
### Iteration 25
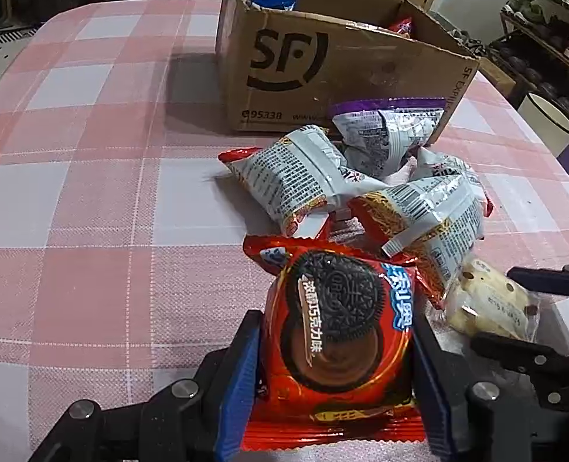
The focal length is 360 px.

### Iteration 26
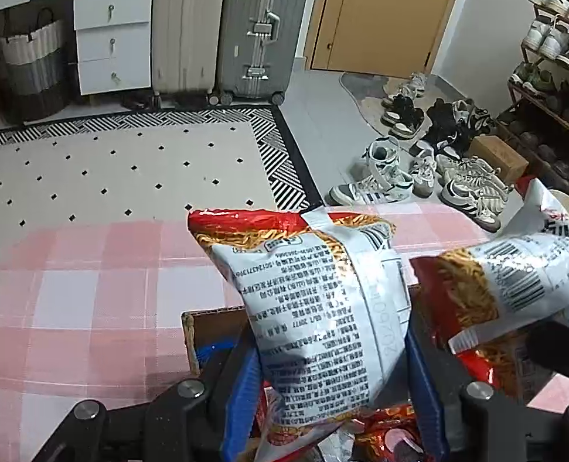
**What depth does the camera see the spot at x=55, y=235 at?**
54.6 cm

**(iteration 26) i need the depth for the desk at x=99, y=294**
48.7 cm

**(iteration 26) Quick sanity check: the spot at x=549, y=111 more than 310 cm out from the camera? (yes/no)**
No

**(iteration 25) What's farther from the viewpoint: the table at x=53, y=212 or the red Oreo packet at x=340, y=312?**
The table

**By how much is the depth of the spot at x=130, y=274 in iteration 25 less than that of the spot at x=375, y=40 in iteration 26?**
265.6 cm

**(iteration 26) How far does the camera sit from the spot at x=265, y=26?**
178.2 cm

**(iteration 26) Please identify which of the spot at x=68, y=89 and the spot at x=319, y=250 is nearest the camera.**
The spot at x=319, y=250

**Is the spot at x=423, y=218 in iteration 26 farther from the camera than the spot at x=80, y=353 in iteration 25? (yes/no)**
Yes

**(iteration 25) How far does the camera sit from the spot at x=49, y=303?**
23.0 cm

